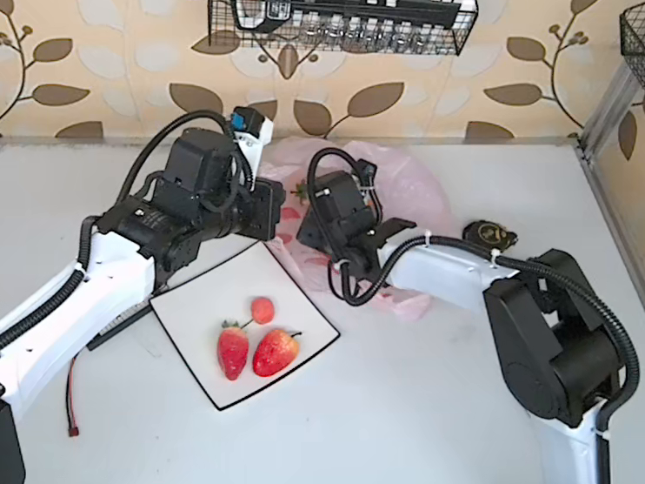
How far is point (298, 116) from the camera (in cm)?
122.8
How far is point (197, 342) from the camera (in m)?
0.940
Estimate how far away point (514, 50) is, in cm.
111.4
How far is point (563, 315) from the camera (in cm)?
60.3
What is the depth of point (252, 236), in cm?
73.5
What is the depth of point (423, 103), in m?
1.201
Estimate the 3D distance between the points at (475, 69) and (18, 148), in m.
0.862
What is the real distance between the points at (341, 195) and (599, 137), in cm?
71.0
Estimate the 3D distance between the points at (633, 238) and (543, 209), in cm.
17.8
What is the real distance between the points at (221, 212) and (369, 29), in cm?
38.2
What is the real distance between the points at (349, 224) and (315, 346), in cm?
23.1
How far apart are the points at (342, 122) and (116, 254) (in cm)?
76.6
